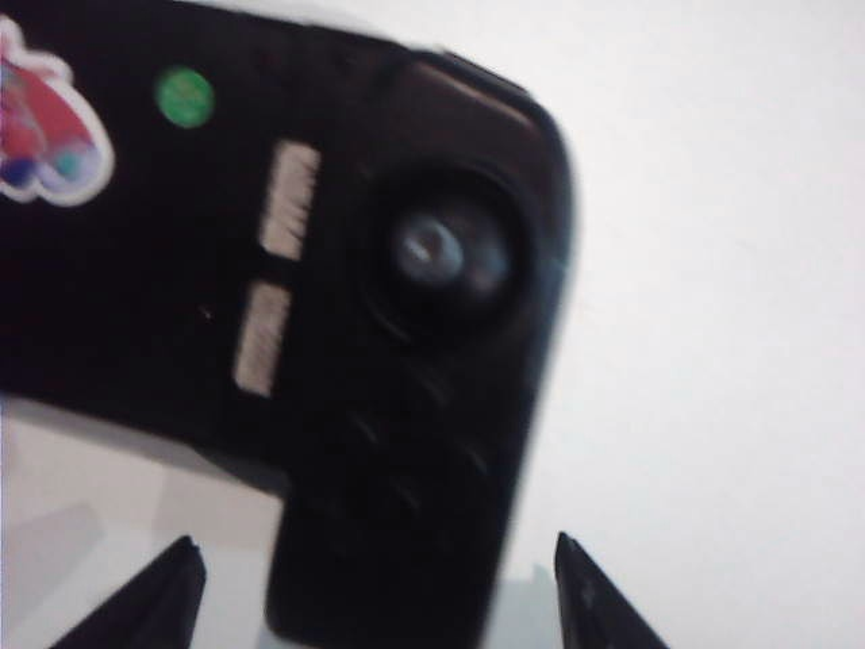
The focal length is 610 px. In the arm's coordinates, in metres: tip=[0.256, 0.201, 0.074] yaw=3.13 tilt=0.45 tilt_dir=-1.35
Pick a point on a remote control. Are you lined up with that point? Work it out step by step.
Remote control: at (284, 235)
Where the gripper would land: (390, 543)
Error right in the picture ~ -0.021 m
Error up in the picture ~ 0.050 m
Picture right, in the arm's axes = (cos(yaw), sin(yaw)) = (cos(3.13), sin(3.13)) = (-1.000, 0.012)
Picture up, in the arm's axes = (-sin(yaw), cos(yaw)) = (-0.012, -1.000)
Move = error right * picture right + error up * picture up = -0.021 * (-1.000, 0.012) + 0.050 * (-0.012, -1.000) = (0.020, -0.050) m
Target = tip + move = (0.256, 0.201) + (0.020, -0.050) = (0.276, 0.151) m
Distance to move = sqrt(0.020**2 + (-0.050)**2) = 0.054 m
Lined up (within 0.02 m)? 0.054 >= 0.02, so no
